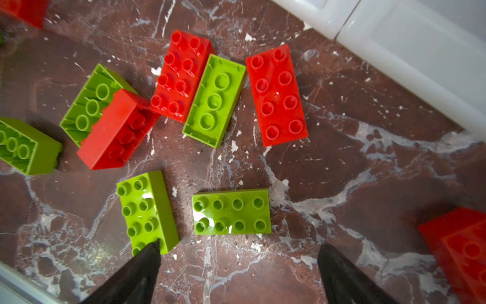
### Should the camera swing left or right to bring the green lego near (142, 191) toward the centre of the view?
left

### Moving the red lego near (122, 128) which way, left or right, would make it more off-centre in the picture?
left

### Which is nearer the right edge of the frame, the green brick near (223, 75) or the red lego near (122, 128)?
the green brick

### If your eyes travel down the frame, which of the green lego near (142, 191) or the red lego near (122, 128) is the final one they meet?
the green lego

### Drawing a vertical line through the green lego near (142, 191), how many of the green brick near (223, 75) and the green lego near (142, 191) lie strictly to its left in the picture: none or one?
none

